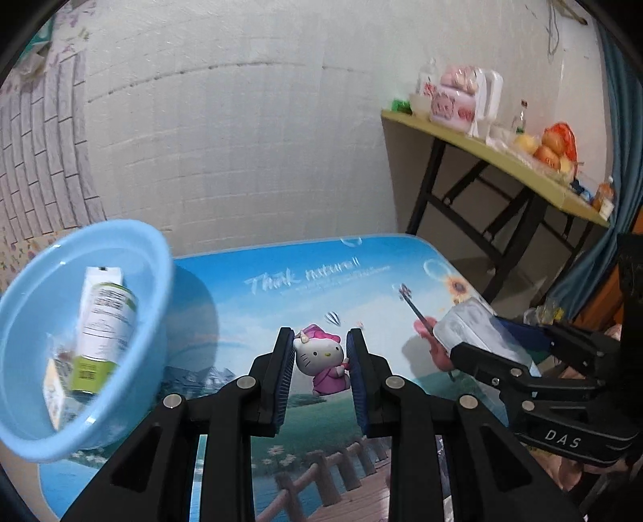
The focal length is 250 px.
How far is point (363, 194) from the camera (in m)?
0.82
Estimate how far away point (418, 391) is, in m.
0.07
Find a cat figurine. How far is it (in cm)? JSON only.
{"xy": [320, 359], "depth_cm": 10.8}
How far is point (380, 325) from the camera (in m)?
0.26
